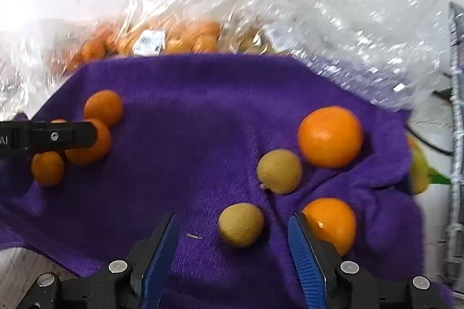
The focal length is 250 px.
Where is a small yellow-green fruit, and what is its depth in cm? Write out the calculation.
Location: (240, 224)
Edges: (218, 225), (264, 225)
Size in the image = 264 − 218 = 46 px
Actual size ≈ 2.5 cm
Depth = focal length × actual size ÷ size in the image = 250 × 2.5 ÷ 46 = 13.6 cm
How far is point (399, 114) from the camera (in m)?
0.152
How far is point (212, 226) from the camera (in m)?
0.149
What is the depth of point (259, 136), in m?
0.193
